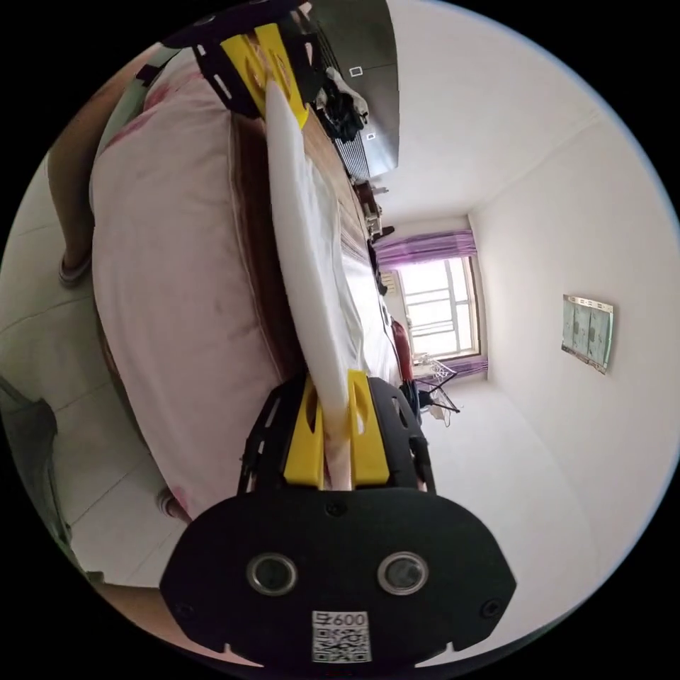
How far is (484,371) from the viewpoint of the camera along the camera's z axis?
5139mm

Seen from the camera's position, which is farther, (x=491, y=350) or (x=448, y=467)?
(x=491, y=350)

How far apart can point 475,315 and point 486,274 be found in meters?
1.24

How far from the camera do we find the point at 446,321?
5293 millimetres

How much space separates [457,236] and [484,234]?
2.419ft

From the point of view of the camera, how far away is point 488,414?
396.3 centimetres

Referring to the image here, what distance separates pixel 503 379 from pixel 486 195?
4.46m

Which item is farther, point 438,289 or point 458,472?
point 438,289

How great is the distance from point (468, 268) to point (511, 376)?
10.006 feet

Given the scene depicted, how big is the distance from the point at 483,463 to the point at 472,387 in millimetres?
2541

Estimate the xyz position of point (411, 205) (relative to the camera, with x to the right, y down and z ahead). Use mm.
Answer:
(1512, -3011, 3420)

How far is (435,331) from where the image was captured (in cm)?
544.3

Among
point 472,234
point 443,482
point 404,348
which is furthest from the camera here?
point 472,234

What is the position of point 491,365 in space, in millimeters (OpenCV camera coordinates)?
(4371, 468, 4772)

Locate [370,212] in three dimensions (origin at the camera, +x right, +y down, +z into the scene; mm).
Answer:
(462, -2050, 2593)

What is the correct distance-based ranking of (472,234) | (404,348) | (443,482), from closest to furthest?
1. (404,348)
2. (443,482)
3. (472,234)

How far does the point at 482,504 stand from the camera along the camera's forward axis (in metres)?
2.29

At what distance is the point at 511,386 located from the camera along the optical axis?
3.84 metres

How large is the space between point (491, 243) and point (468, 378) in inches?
152.76

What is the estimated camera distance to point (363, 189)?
2402mm

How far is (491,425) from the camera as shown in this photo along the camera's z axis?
3627 mm

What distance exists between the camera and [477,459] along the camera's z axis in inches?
121.65

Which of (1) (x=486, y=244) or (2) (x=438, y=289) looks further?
(2) (x=438, y=289)
